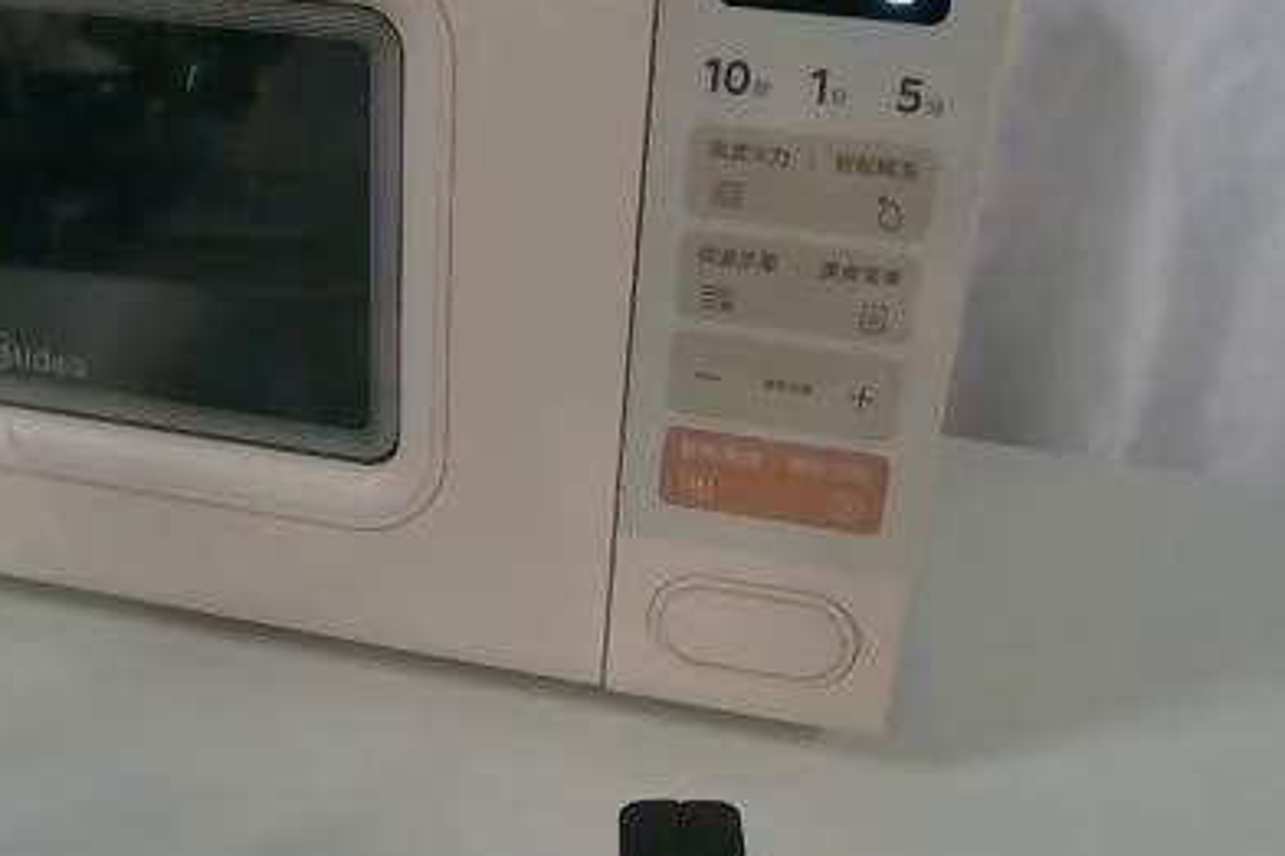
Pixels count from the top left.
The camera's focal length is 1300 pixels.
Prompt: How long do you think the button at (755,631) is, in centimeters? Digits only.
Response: 5.8

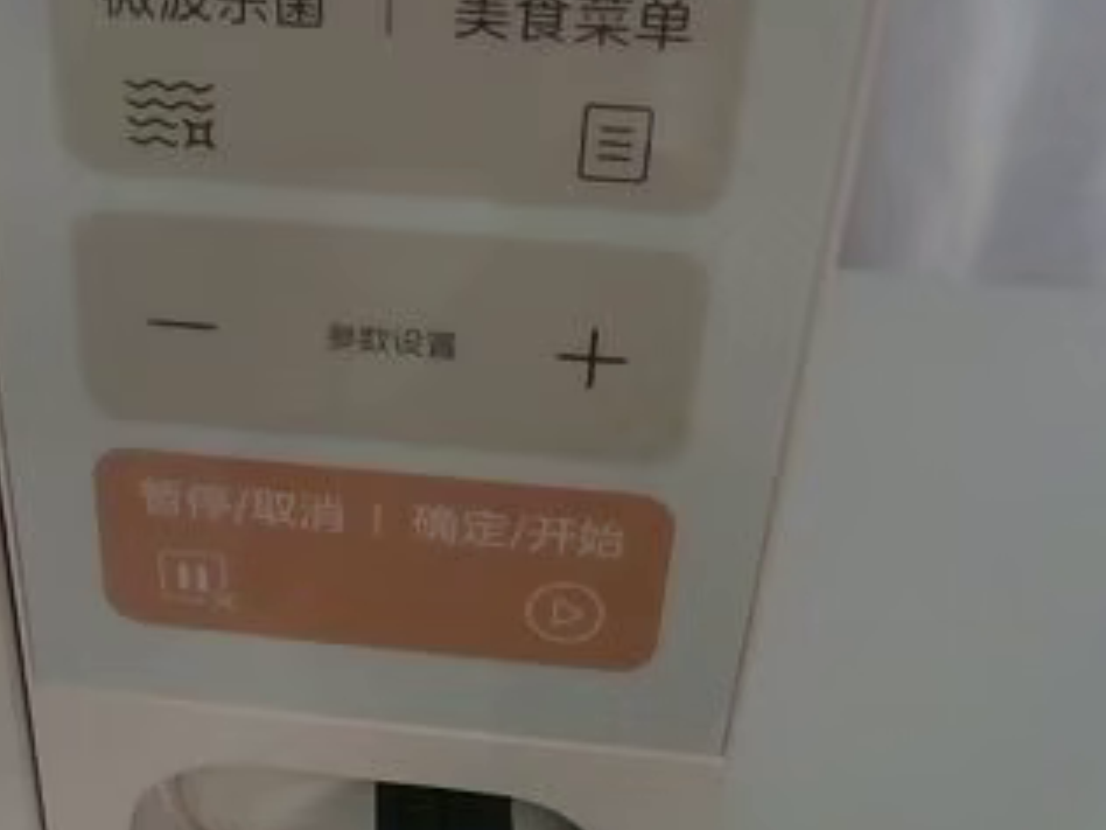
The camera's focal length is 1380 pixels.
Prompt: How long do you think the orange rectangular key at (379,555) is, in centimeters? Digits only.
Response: 5.9

